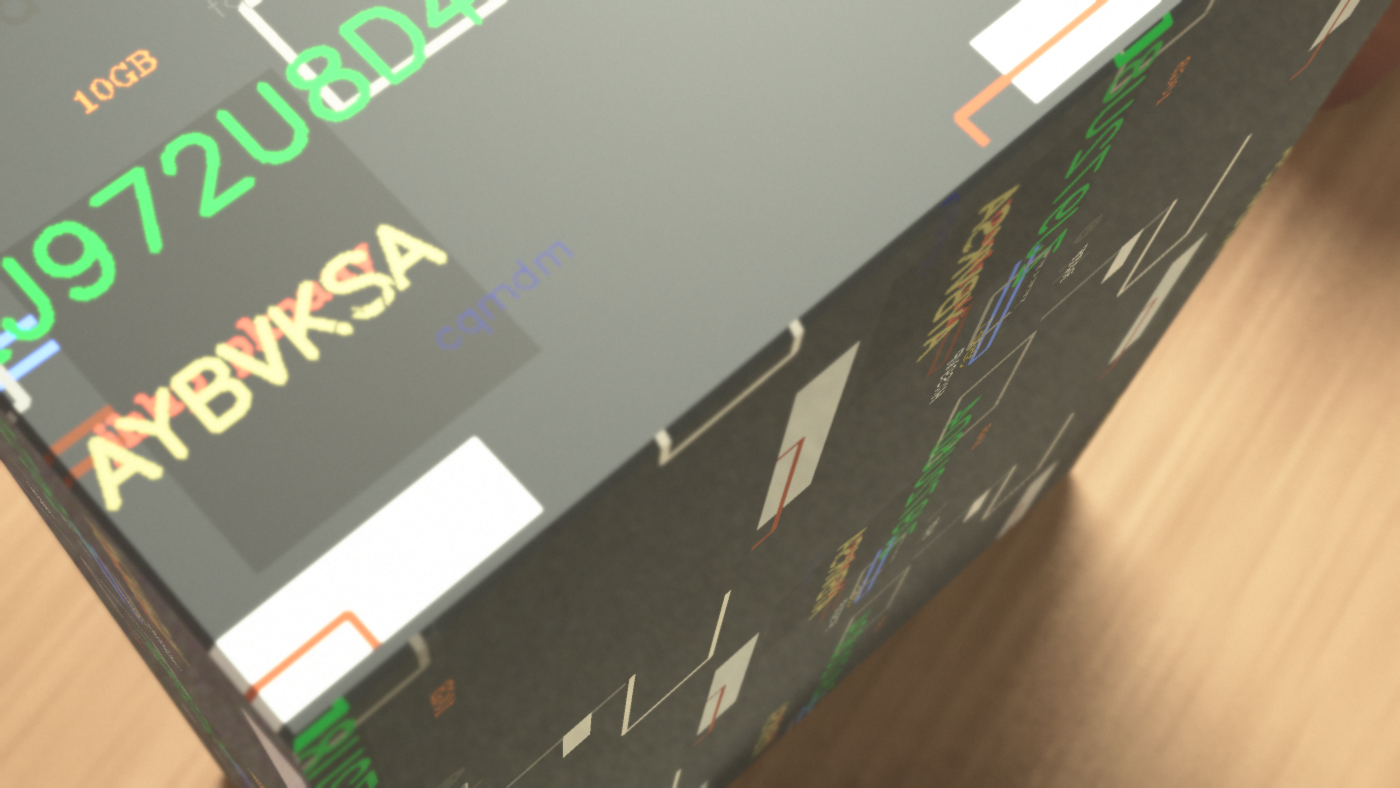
What distance separates the surface at (39, 142) from the camera, in cm? No need to be exact. Reply in plain English. The surface at (39, 142) sits about 15 centimeters away.
What distance separates the surface at (514, 8) from the camera, in cm? No need to be exact. Reply in plain English. The surface at (514, 8) sits about 15 centimeters away.
What distance separates the surface at (732, 254) from the camera, in cm? No need to be exact. Reply in plain English. The surface at (732, 254) sits about 15 centimeters away.
What distance separates the surface at (222, 86) from the camera, in cm? No need to be exact. Reply in plain English. The surface at (222, 86) sits about 15 centimeters away.
What distance separates the surface at (704, 203) from the camera, in cm? No need to be exact. Reply in plain English. The surface at (704, 203) sits about 15 centimeters away.
What distance separates the surface at (764, 720) from the camera, in cm? No need to be exact. Reply in plain English. The surface at (764, 720) sits about 31 centimeters away.
Say the depth of the surface at (654, 278). In cm, please. No need to be exact. Reply in plain English. Roughly 14 centimeters from the viewpoint.
How far are the surface at (764, 720) and the surface at (39, 142) from each other, in cm? No need to be exact. Reply in plain English. Estimated: 19 centimeters.
